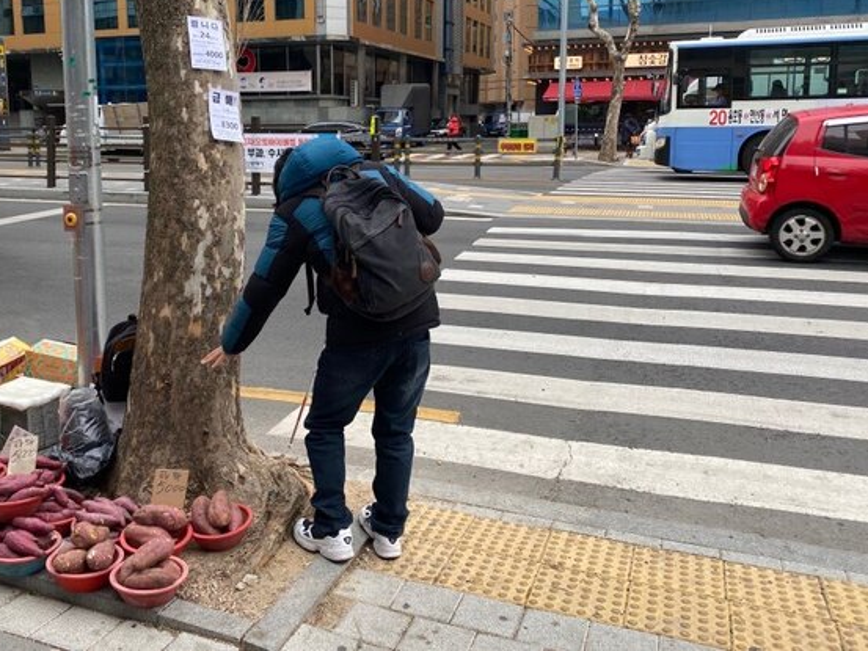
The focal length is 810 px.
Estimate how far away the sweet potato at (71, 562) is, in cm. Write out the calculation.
Edges: (51, 560), (85, 560)
Real size ~ 12.5 cm
Size in pixels = 85 - 51 = 34 px
Depth = focal length * real size / size in pixels = 810 * 12.5 / 34 = 297.8 cm
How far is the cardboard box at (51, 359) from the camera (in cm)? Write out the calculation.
Edges: (25, 362), (77, 362)
Real size ~ 32.2 cm
Size in pixels = 77 - 25 = 52 px
Depth = focal length * real size / size in pixels = 810 * 32.2 / 52 = 501.6 cm
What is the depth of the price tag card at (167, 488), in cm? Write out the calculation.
Edges: (170, 468), (170, 506)
Real size ~ 15.5 cm
Size in pixels = 506 - 468 = 38 px
Depth = focal length * real size / size in pixels = 810 * 15.5 / 38 = 330.4 cm
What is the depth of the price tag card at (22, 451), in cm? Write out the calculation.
Edges: (19, 427), (19, 475)
Real size ~ 20.7 cm
Size in pixels = 475 - 427 = 48 px
Depth = focal length * real size / size in pixels = 810 * 20.7 / 48 = 349.3 cm
